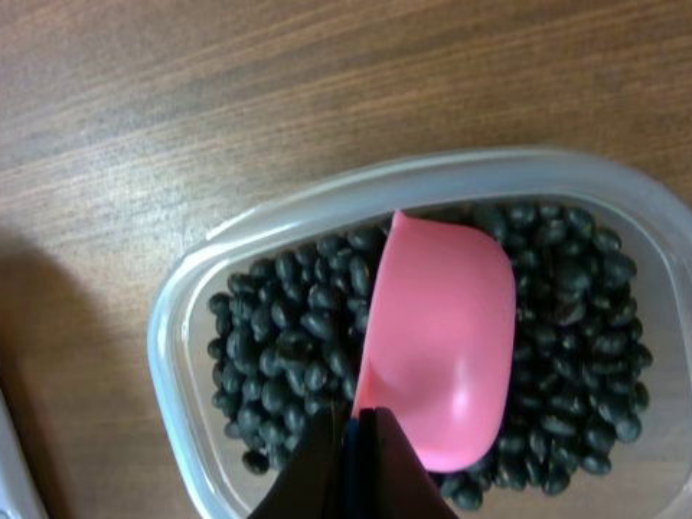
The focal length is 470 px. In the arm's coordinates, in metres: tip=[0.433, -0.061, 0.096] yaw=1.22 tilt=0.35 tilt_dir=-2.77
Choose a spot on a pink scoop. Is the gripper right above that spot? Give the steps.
Pink scoop: pixel (438, 343)
Where the gripper would land: (372, 393)
Offset right in the picture: about 0.014 m
Offset up in the picture: about 0.011 m
Picture right, in the arm's axes = (cos(yaw), sin(yaw)) = (cos(1.22), sin(1.22)) = (0.344, 0.939)
Picture up, in the arm's axes = (-sin(yaw), cos(yaw)) = (-0.939, 0.344)
Move = offset right * picture right + offset up * picture up = 0.014 * (0.344, 0.939) + 0.011 * (-0.939, 0.344) = (-0.006, 0.017) m
New position = tip + move = (0.433, -0.061) + (-0.006, 0.017) = (0.427, -0.044) m
Length of the move = sqrt((-0.006)^2 + 0.017^2) = 0.018 m
Lined up (within 0.02 m)? 0.018 < 0.02, so yes
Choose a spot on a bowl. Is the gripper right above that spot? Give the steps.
Bowl: pixel (669, 473)
Where the gripper would land: (372, 393)
Offset right in the picture: about 0.101 m
Offset up in the picture: about -0.064 m
Picture right, in the arm's axes = (cos(yaw), sin(yaw)) = (cos(1.22), sin(1.22)) = (0.344, 0.939)
Picture up, in the arm's axes = (-sin(yaw), cos(yaw)) = (-0.939, 0.344)
Move = offset right * picture right + offset up * picture up = 0.101 * (0.344, 0.939) + (-0.064) * (-0.939, 0.344) = (0.095, 0.073) m
New position = tip + move = (0.433, -0.061) + (0.095, 0.073) = (0.528, 0.012) m
Length of the move = sqrt(0.095^2 + 0.073^2) = 0.120 m
Lined up (within 0.02 m)? 0.120 >= 0.02, so no
